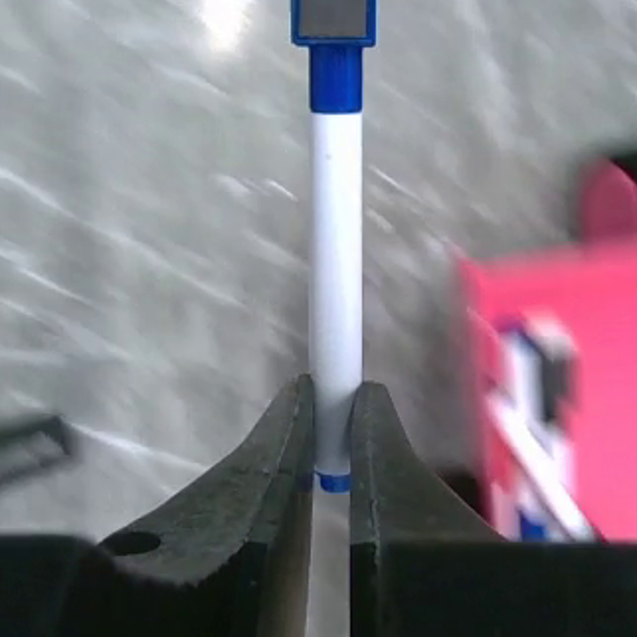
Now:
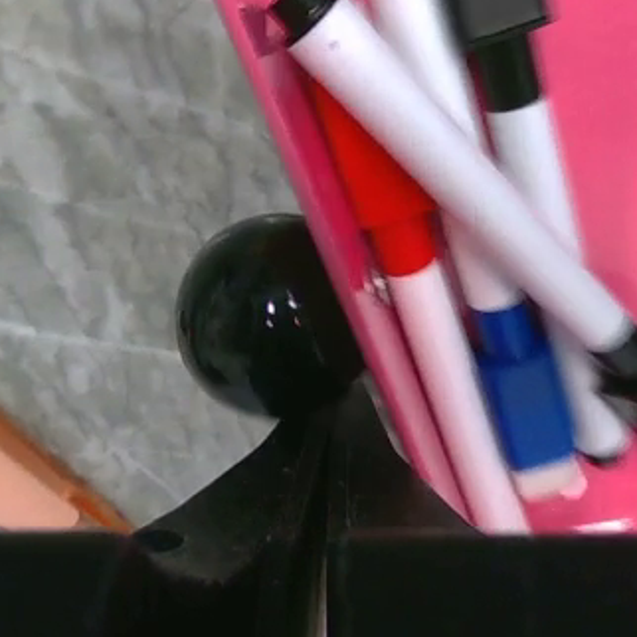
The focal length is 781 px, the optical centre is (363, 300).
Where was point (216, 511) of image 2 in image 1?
on the gripper
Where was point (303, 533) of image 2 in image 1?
on the gripper
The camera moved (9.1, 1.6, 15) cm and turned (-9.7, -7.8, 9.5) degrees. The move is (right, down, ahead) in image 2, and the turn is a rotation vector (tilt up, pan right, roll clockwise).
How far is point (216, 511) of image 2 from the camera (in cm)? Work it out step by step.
Match in image 1: it moves with the camera, so can't triangulate
Estimated depth ≈ 8.3 cm
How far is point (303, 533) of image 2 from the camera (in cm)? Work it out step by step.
Match in image 1: it moves with the camera, so can't triangulate
Estimated depth ≈ 7.8 cm
